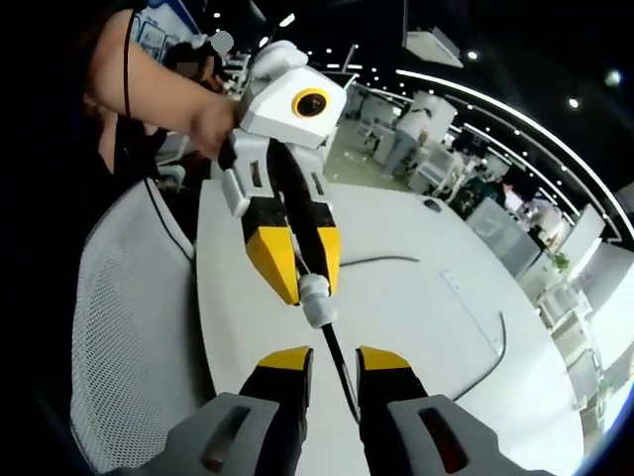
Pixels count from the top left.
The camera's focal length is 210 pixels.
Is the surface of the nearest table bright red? No, it's white
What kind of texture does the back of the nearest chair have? A fine mesh
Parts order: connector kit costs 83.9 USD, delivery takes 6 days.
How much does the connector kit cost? The connector kit costs 83.9 USD.
Give me the depth of the spot at (315, 298). In cm, please. About 11.5 centimetres
Determine the distance from the spot at (315, 298) to the spot at (439, 392). In cm, please. About 33.3 centimetres
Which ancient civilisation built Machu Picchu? The Inca
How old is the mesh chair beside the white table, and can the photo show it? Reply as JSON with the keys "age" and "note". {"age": null, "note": "The chair's age can't be told from the photo."}
